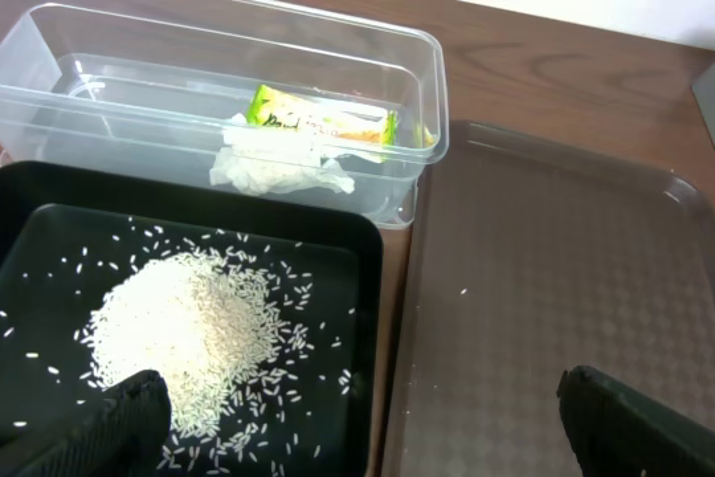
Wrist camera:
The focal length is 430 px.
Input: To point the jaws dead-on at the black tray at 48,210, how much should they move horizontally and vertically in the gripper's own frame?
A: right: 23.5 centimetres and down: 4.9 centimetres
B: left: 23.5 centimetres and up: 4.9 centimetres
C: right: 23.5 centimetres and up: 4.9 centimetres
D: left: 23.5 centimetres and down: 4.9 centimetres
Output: D
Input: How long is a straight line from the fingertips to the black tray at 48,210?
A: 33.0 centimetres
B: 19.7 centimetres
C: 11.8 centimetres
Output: A
